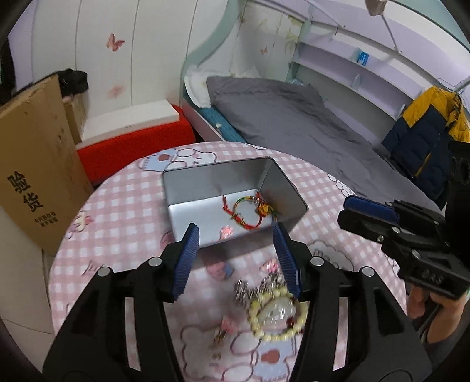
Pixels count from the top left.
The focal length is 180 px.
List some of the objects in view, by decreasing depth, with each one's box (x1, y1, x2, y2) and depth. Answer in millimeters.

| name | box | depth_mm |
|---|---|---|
| white pillow | [184, 65, 261, 108] | 1118 |
| gray bed sheet | [207, 77, 440, 211] | 998 |
| small blue box | [357, 51, 369, 66] | 944 |
| red storage stool | [78, 105, 196, 184] | 824 |
| red braided bracelet | [222, 192, 277, 230] | 249 |
| gray storage box | [162, 157, 308, 254] | 233 |
| pink hair clip | [219, 226, 234, 239] | 221 |
| pink hair clip | [260, 258, 280, 274] | 196 |
| pink hair clip | [214, 316, 238, 344] | 142 |

